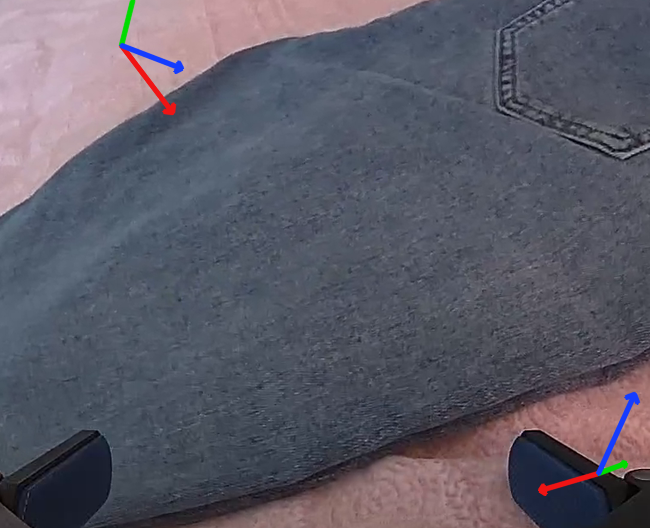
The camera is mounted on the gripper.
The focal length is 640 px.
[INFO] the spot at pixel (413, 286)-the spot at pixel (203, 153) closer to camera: spot at pixel (413, 286)
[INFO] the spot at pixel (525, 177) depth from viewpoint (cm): 23.1
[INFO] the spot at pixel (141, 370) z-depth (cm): 21.5
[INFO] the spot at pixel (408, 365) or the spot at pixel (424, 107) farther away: spot at pixel (424, 107)
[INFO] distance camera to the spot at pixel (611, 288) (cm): 18.8
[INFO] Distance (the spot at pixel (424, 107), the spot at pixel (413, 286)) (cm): 10.1
